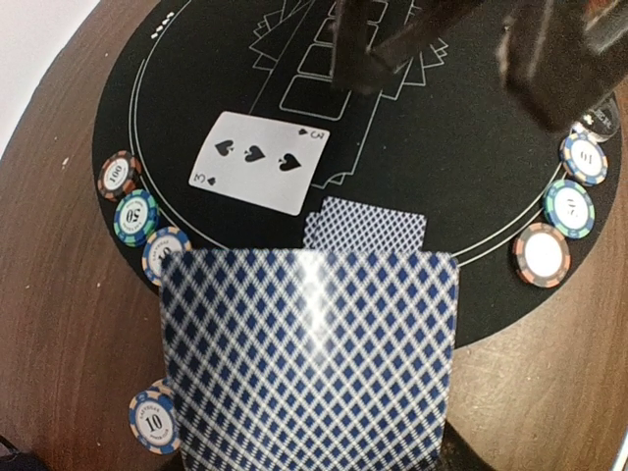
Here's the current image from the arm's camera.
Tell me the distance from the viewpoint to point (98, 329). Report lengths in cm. roughly 20.8 cm
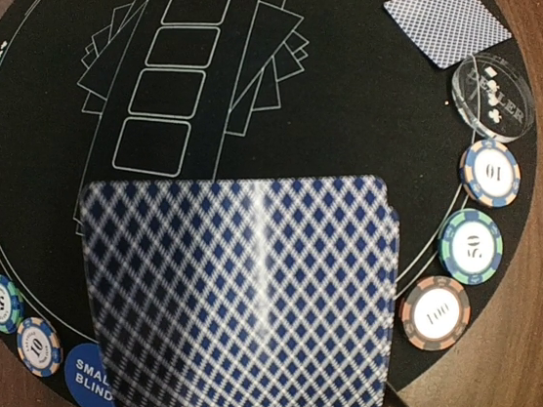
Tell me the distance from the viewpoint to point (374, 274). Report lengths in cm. roughly 6.2 cm
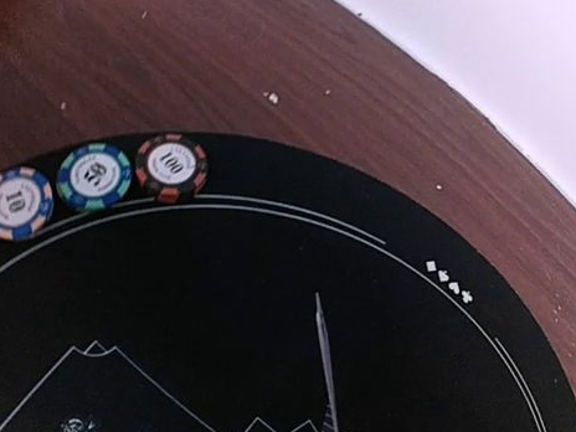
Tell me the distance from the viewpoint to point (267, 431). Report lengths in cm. roughly 17.8 cm
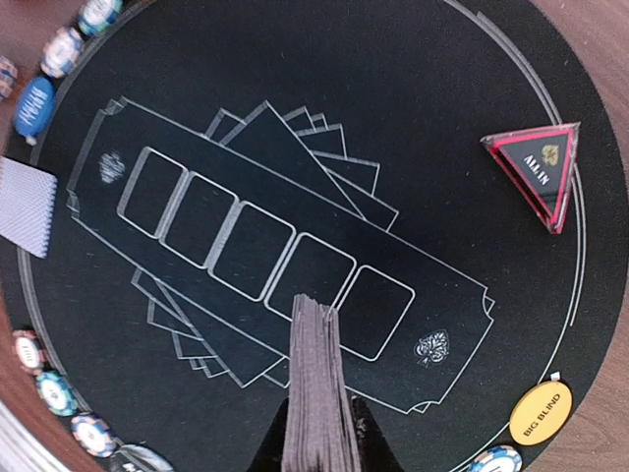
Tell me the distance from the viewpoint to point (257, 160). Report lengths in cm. roughly 17.3 cm
